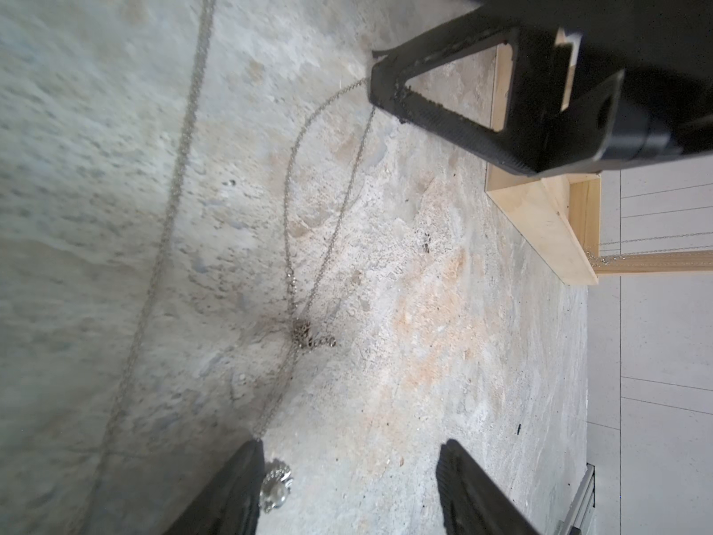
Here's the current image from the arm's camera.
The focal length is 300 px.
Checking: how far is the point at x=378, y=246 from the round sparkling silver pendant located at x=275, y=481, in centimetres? About 9.8 centimetres, straight-line.
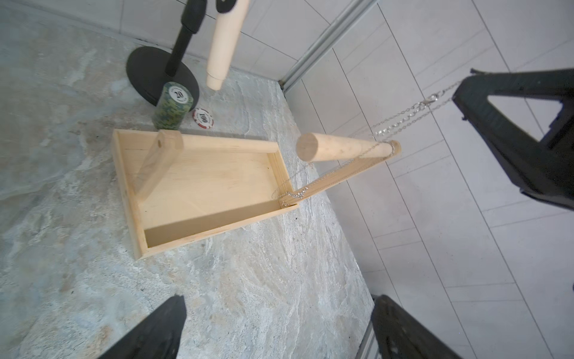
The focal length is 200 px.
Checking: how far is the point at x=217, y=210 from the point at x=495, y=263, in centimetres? About 62.1 centimetres, straight-line.
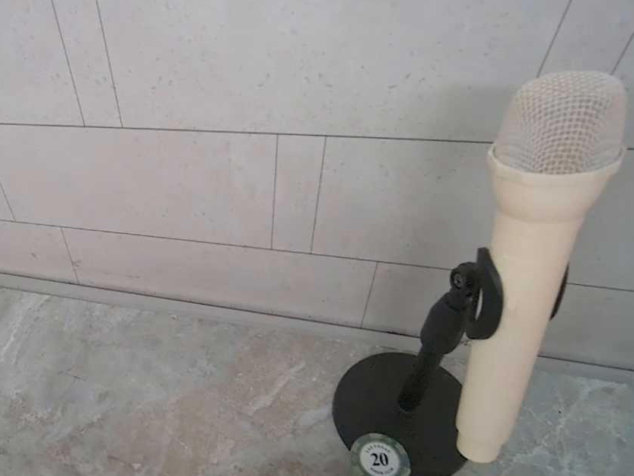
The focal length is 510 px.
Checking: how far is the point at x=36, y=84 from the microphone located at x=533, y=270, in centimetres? About 38.6 centimetres, straight-line.
